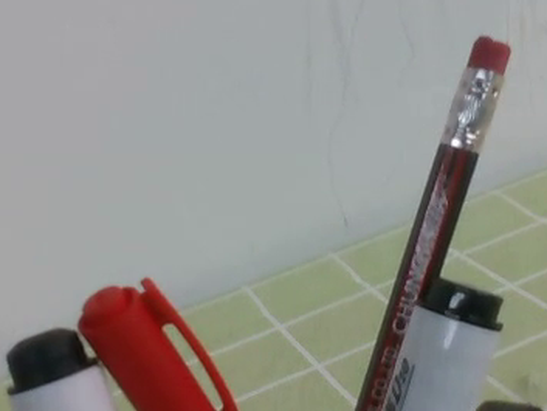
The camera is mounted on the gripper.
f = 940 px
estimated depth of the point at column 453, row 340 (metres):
0.16
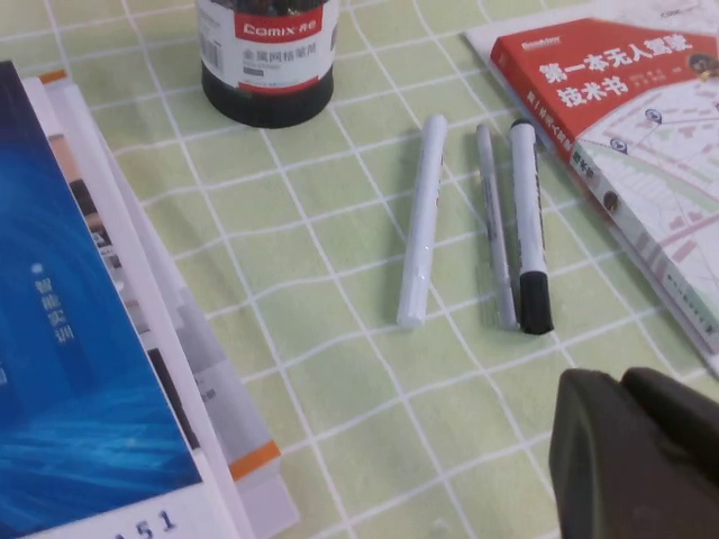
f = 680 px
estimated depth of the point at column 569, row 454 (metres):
0.11
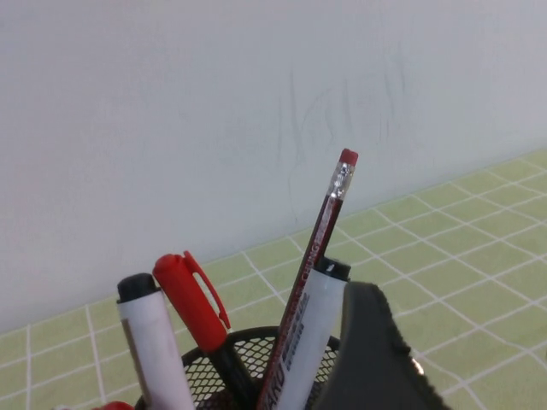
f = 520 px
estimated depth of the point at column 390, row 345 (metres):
0.08
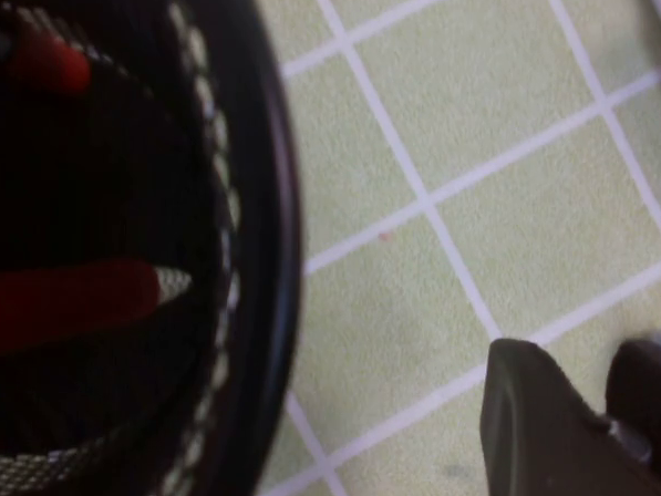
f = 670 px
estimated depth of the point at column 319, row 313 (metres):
0.15
